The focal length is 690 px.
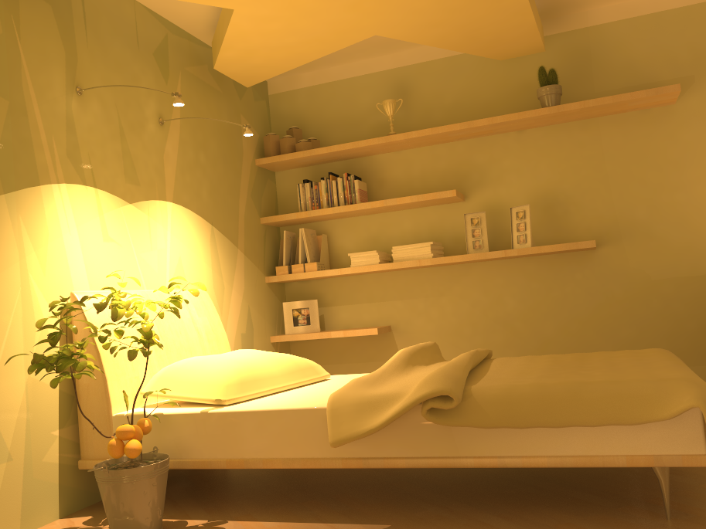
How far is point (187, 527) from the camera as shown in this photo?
2.41 meters

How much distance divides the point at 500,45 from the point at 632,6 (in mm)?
877

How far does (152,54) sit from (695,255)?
128 inches

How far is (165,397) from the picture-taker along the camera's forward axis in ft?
9.09

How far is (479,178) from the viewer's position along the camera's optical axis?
4.43m

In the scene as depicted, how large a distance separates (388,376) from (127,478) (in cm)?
102

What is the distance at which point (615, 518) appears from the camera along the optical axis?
84.0 inches

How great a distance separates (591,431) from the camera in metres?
2.11

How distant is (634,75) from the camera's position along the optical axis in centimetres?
414

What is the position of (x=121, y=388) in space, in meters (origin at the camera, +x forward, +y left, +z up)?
(2.79, 0.95, -0.51)

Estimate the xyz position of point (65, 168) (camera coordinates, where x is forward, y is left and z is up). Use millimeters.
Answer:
(2903, 1228, 409)

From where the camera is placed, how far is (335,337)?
473 centimetres

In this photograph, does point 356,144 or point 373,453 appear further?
point 356,144

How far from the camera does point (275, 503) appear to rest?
8.58 ft

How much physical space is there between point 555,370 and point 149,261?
1996 millimetres

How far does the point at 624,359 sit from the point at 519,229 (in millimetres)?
1574

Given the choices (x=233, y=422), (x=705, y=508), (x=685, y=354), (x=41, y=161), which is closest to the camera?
(x=705, y=508)

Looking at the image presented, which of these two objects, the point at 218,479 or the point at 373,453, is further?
the point at 218,479

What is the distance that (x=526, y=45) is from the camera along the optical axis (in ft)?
13.2

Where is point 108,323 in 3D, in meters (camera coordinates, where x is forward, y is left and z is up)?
(2.51, 0.90, -0.22)

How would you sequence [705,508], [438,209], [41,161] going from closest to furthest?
[705,508] → [41,161] → [438,209]

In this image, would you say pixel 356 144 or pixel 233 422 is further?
pixel 356 144

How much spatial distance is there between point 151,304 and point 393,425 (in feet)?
3.62
